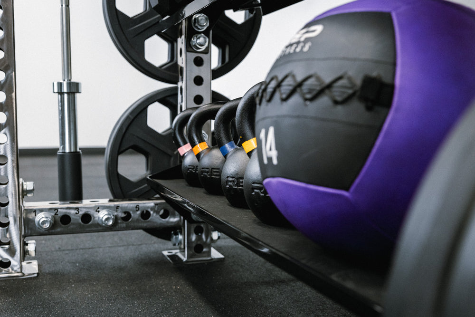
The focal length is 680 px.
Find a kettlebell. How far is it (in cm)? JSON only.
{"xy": [253, 168], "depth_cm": 124.7}
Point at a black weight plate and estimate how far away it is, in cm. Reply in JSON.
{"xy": [143, 144], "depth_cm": 223.4}
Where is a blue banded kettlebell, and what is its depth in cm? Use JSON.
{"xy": [231, 156], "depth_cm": 142.0}
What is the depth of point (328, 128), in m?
0.940
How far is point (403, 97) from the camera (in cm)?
88.8
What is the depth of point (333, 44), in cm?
95.3
